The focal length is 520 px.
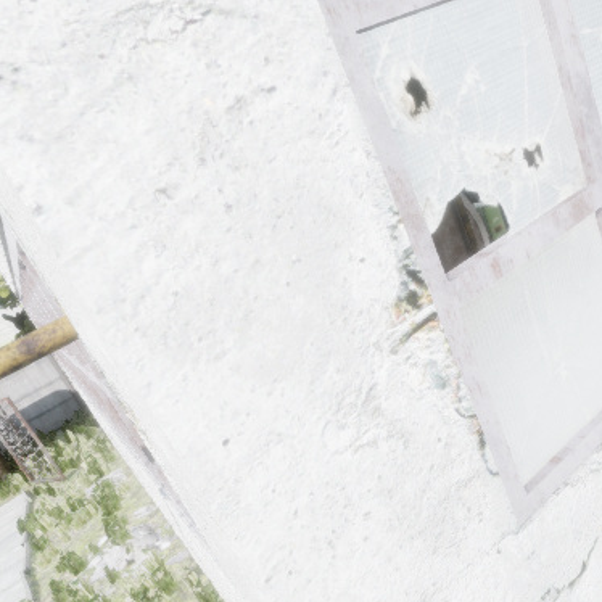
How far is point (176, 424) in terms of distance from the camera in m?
1.65

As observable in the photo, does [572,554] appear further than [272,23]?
Yes

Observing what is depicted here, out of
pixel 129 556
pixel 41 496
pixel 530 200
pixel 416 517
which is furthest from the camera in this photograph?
pixel 530 200

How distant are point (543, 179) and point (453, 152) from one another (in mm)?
3772

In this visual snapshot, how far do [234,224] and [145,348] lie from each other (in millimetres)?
505

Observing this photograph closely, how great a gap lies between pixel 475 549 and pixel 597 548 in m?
0.98

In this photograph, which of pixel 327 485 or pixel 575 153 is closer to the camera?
pixel 327 485

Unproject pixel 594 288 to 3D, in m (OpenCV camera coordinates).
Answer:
(6.30, -0.20, 11.04)

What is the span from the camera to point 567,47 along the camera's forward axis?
8.72 feet

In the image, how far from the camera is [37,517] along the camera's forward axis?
11847mm

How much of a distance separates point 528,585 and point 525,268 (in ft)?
42.8

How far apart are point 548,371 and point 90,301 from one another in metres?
8.78

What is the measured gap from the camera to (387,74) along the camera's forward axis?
872 inches

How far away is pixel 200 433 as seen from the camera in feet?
5.52

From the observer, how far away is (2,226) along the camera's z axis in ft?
11.2

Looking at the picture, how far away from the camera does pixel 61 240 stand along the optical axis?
152cm

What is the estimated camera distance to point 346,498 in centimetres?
194

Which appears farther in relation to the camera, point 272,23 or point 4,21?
point 272,23

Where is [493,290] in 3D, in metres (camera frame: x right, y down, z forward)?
(3.62, -0.15, 9.72)

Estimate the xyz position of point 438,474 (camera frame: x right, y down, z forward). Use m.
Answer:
(0.60, 0.76, 2.17)

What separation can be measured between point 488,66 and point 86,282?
30903 millimetres

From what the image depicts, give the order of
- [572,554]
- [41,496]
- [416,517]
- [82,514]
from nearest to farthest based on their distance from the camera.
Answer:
[416,517] → [572,554] → [82,514] → [41,496]

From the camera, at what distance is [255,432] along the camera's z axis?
1776mm
